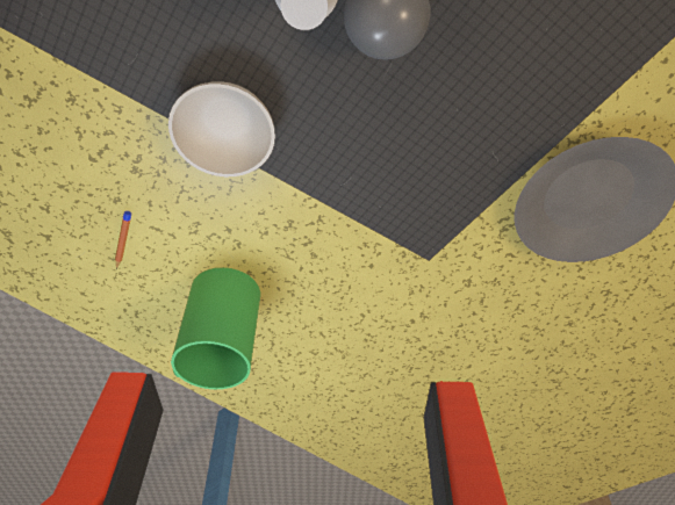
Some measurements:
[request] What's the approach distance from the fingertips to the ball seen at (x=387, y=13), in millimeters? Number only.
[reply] 332
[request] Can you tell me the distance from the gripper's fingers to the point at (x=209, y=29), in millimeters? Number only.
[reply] 411
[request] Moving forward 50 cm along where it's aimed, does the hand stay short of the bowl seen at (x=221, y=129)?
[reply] No.
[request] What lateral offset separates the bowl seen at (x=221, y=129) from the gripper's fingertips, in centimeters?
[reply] 10.5 to the left
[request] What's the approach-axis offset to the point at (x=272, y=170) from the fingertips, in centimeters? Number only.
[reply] 39.5
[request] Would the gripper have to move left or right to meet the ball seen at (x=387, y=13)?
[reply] right
